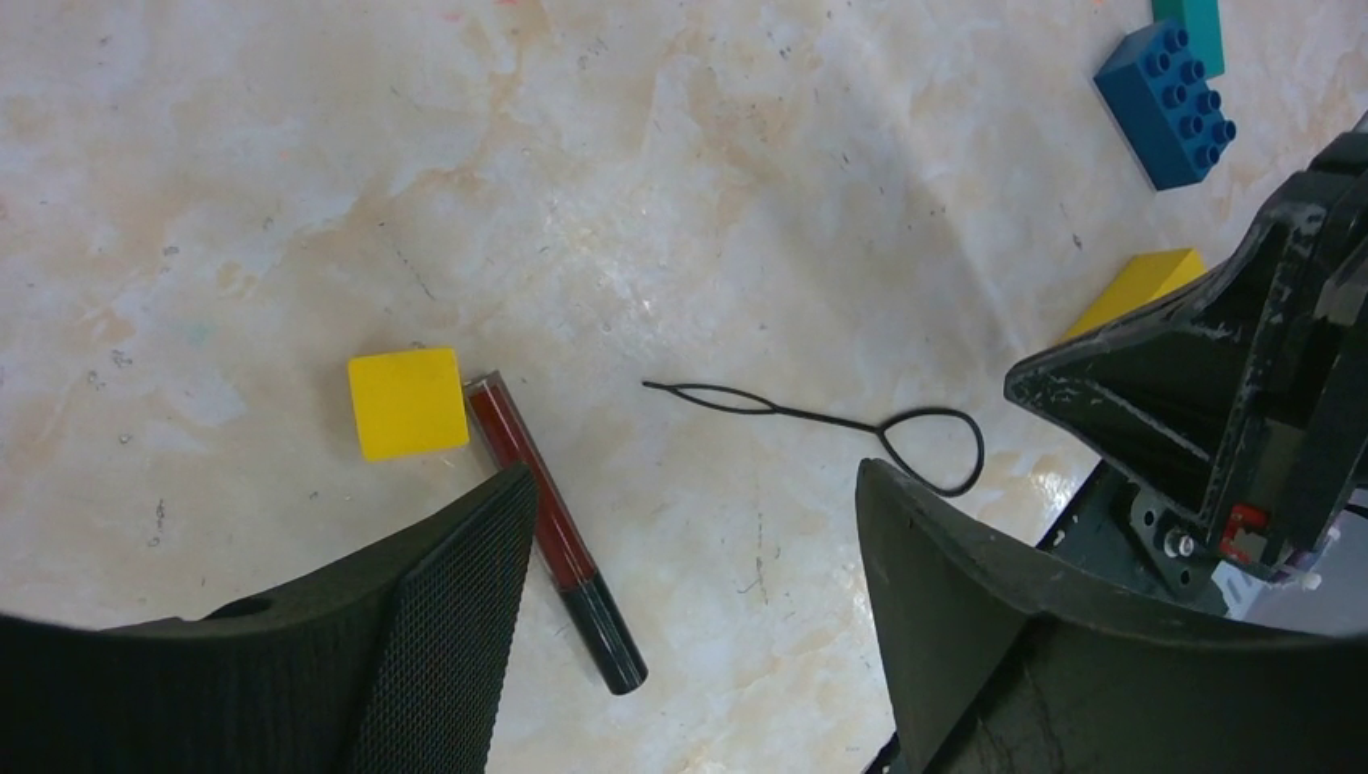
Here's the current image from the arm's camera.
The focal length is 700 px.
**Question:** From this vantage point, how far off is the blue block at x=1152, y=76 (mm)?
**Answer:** 287 millimeters.

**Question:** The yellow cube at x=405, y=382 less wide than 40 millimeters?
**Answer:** Yes.

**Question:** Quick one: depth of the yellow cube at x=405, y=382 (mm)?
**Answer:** 168 millimeters.

